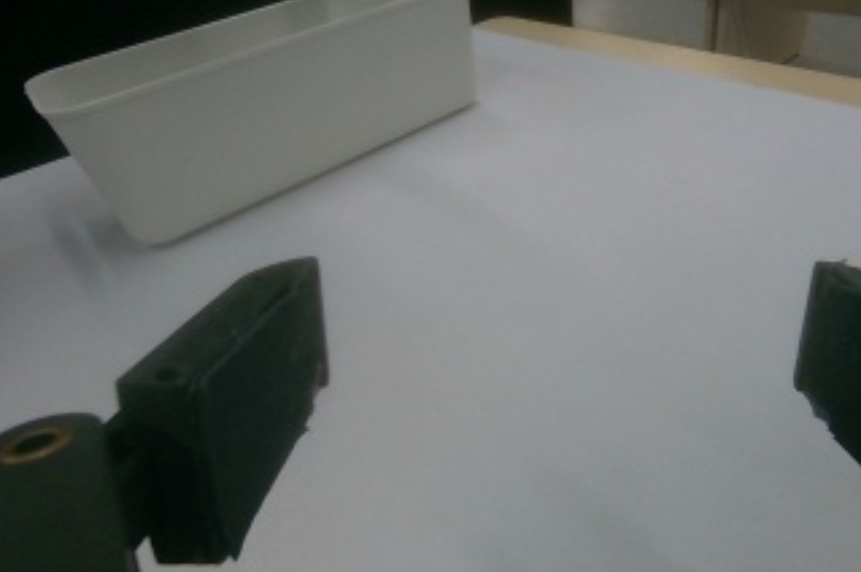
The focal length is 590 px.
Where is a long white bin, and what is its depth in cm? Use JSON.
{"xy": [211, 114], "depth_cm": 33.7}
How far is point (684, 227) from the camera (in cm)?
30.9
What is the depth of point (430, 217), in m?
0.347
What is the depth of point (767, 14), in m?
1.909
